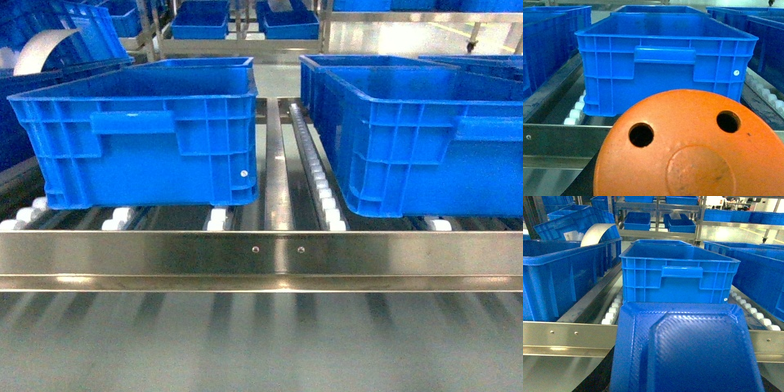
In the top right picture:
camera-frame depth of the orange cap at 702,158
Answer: 7.1 centimetres from the camera.
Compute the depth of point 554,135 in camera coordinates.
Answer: I'd estimate 40.5 centimetres.
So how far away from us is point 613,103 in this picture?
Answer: Estimated at 45.1 centimetres.
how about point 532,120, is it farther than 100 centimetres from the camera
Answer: No.
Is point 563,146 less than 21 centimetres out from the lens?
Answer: No.
